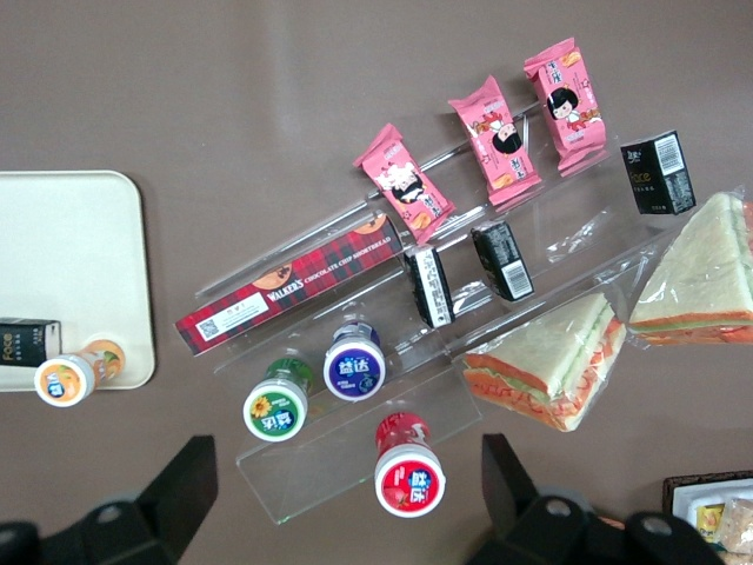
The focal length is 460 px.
Do you know how wide the sandwich at column 545, row 370 is, in centimeters?
My estimate is 13.3 centimetres.
Give me the range from the camera to the sandwich at column 545, row 370. In centimeters, please.
33.4 centimetres from the camera.
